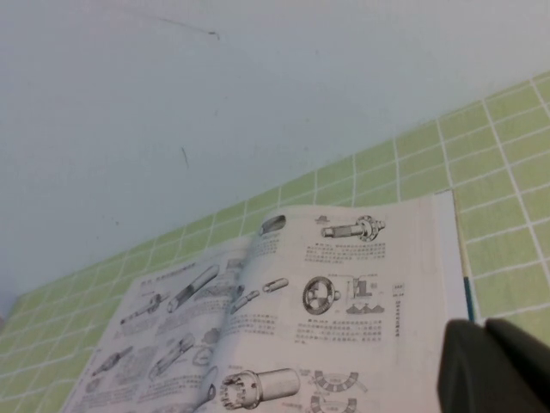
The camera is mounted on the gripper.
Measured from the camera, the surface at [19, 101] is 55.0 cm away.
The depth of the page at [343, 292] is 39.9 cm.
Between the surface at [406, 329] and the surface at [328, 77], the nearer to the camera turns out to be the surface at [406, 329].
